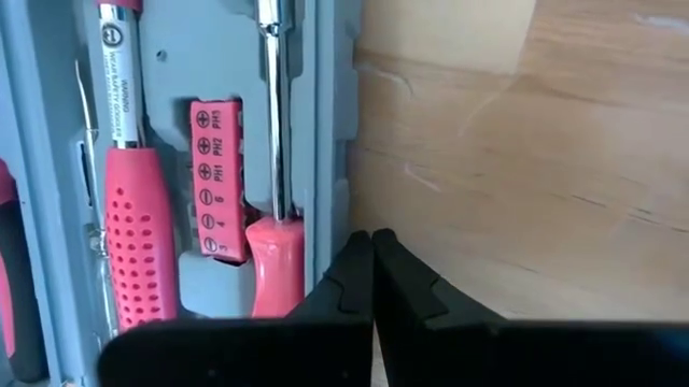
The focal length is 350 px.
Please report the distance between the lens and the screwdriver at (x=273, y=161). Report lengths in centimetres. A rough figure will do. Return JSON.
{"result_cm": 9}
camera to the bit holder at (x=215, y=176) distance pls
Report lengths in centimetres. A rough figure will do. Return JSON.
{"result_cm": 10}
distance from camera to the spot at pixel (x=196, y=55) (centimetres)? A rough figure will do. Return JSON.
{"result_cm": 10}
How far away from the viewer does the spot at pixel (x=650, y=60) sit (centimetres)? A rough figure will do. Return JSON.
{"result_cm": 7}
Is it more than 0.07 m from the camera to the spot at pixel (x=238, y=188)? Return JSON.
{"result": true}
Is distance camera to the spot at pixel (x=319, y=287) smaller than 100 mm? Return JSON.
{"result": true}
